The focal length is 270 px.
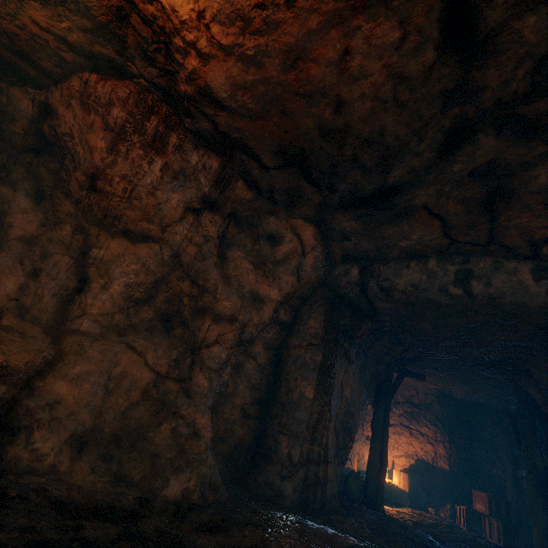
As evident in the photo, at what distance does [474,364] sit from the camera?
8.55 metres

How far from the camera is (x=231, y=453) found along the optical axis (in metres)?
5.54

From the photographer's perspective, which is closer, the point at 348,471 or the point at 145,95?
the point at 145,95

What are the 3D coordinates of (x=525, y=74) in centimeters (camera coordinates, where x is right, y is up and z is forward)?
(271, 215, 296)

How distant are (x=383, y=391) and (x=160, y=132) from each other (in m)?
9.72

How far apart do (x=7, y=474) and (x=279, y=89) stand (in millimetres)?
4942

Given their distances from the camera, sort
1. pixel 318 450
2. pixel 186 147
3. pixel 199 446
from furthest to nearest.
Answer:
pixel 318 450, pixel 186 147, pixel 199 446

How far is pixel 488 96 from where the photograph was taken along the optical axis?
10.5 feet

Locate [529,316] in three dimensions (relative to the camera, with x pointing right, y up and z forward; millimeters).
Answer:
(5185, -860, 5559)

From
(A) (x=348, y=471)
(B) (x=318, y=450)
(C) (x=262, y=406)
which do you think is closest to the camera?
(B) (x=318, y=450)

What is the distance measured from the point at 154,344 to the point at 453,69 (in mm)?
5710

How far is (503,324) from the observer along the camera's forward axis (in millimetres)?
6113

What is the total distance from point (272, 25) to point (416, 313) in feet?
21.1

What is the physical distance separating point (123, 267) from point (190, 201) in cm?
163

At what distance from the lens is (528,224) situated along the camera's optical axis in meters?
4.62

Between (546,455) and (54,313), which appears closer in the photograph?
(54,313)

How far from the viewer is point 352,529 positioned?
15.4 feet

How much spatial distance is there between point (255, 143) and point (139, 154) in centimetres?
171

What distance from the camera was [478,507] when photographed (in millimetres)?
9672

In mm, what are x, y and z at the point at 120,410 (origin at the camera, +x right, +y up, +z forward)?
(-2285, -2031, 4074)

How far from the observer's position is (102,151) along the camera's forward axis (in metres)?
4.01

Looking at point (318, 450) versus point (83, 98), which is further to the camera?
point (318, 450)

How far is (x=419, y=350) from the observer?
8516mm
